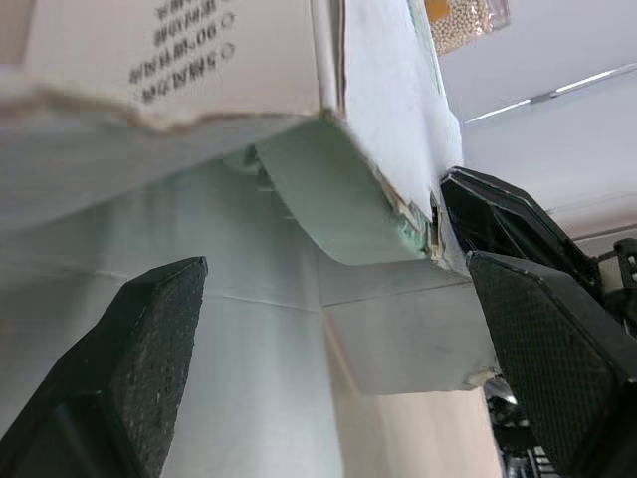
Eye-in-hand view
> How far does the spot at pixel (x=511, y=378) lie from the point of view of this shot? I need it in centimetres. Digits only.
8.2
> How far does the spot at pixel (x=157, y=61) lie from the point of view of this shot? I need it in centimetres. Digits only.
6.5
> How far does the spot at pixel (x=79, y=239) lie from the point of view of this shot? I need it in centimetres. Digits only.
9.3
> How far does the spot at pixel (x=393, y=242) lie from the point of view of this shot? I need it in centimetres. Digits only.
9.2
> How far does the spot at pixel (x=558, y=338) lie from the point of view of this shot? I need it in centimetres. Digits only.
6.6
